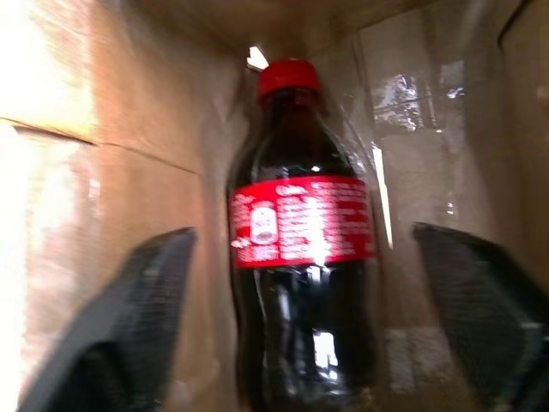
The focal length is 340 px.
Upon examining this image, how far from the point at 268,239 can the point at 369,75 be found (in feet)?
0.31

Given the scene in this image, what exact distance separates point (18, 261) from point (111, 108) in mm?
52

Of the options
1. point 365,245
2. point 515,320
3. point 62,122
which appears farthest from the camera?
point 365,245

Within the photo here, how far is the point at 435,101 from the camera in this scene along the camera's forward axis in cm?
14.3

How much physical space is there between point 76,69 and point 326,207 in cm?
8.8

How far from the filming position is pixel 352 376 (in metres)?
0.11

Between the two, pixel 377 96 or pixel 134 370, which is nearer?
pixel 134 370

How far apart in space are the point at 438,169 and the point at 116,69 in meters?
0.13

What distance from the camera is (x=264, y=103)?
146mm

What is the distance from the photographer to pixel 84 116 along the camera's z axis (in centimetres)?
9.5

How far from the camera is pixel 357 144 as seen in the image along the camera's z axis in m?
0.15

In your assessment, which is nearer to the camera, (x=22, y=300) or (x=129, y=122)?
(x=22, y=300)

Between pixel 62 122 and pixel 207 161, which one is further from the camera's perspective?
pixel 207 161

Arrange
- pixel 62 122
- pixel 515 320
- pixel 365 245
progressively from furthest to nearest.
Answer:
pixel 365 245 > pixel 62 122 > pixel 515 320

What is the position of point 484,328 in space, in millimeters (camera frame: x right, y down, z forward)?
(46, 26, 72)

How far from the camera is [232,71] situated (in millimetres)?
167

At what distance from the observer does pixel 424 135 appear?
0.14 metres

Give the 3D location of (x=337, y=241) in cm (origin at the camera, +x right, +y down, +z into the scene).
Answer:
(2.3, 1.2, 11.7)

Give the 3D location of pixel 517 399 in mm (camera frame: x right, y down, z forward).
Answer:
(47, 37, 64)

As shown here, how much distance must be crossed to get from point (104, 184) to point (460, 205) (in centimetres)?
13.1

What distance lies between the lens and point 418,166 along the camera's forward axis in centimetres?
14.4

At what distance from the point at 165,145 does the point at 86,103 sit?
32mm

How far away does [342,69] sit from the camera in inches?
6.41
